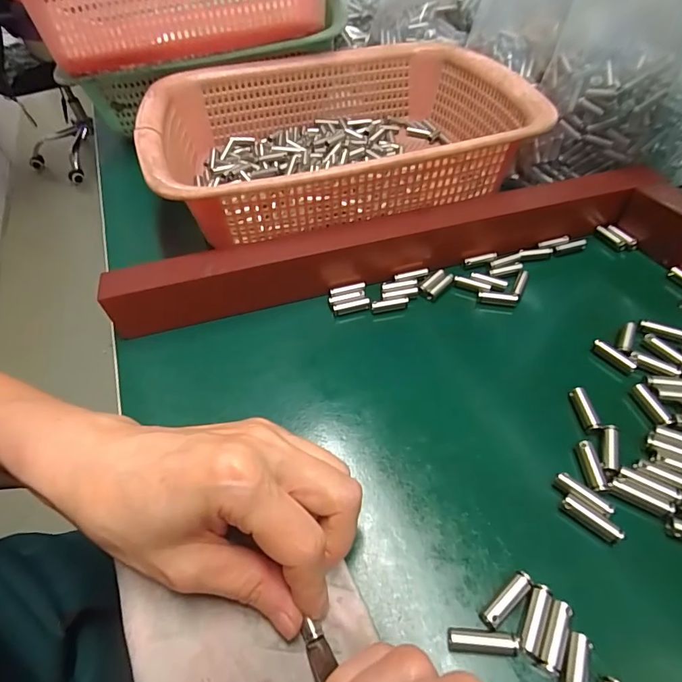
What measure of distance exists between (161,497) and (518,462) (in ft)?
1.684

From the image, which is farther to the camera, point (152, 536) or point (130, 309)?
point (130, 309)

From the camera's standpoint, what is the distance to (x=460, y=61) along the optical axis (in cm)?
38.6

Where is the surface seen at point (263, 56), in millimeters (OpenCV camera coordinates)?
(-73, -268, 390)

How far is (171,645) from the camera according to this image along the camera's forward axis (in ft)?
0.526

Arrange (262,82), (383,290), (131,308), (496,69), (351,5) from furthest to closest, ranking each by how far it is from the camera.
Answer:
(351,5), (262,82), (496,69), (383,290), (131,308)

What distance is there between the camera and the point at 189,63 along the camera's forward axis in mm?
382

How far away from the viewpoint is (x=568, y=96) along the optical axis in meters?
0.306

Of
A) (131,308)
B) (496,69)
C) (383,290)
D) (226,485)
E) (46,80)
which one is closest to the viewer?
(226,485)

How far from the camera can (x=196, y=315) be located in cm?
27.5

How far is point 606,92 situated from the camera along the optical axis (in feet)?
0.943

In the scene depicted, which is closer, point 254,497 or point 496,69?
point 254,497

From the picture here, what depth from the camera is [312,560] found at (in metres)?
0.145

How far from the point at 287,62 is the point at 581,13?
0.246 meters

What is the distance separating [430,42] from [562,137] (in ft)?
0.615

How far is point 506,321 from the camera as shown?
0.498 meters

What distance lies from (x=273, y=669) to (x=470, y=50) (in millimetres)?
475

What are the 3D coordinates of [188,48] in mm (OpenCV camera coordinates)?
(-136, -260, 369)

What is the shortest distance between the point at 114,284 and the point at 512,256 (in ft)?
0.884

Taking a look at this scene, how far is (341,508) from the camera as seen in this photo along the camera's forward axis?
16.2cm

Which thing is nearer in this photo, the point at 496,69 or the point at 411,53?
the point at 496,69

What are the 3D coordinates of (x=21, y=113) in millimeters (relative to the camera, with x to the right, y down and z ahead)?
(-1410, -1004, 1833)

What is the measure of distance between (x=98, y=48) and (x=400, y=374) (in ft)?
1.488
